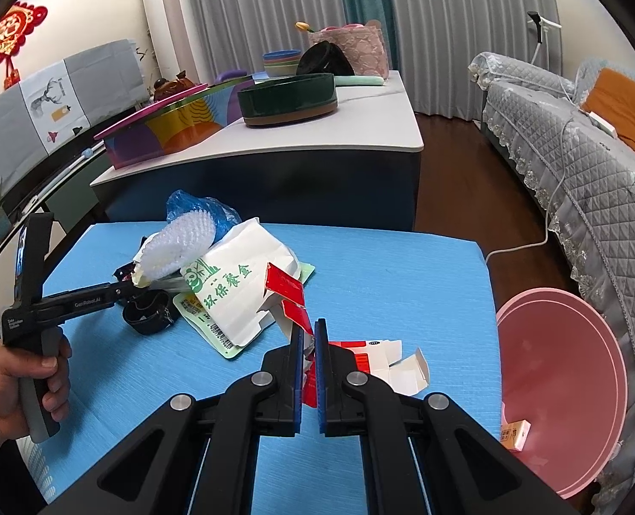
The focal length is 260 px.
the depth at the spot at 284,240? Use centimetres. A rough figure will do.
The spot at 284,240 lies at roughly 29 cm from the camera.
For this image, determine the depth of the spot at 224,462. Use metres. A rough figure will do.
Seen from the camera, the spot at 224,462 lies at a depth of 0.04 m.
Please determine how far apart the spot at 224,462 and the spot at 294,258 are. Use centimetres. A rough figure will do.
Straight-line distance, the spot at 224,462 to the spot at 294,258: 20 cm.
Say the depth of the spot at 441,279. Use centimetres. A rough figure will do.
The depth of the spot at 441,279 is 23 cm.
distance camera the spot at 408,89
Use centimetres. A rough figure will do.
Looking through the camera, the spot at 408,89 is about 160 cm away.
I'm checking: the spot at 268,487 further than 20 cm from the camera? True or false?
false
